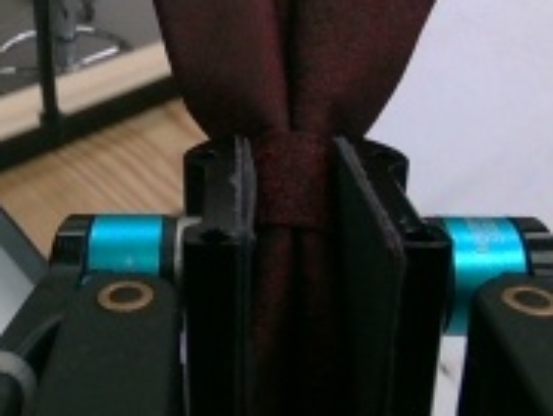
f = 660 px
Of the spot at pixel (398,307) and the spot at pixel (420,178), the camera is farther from the spot at pixel (420,178).
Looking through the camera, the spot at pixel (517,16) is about 569 mm away.
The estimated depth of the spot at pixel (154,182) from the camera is 335 mm.
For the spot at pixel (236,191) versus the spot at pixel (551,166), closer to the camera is the spot at pixel (236,191).
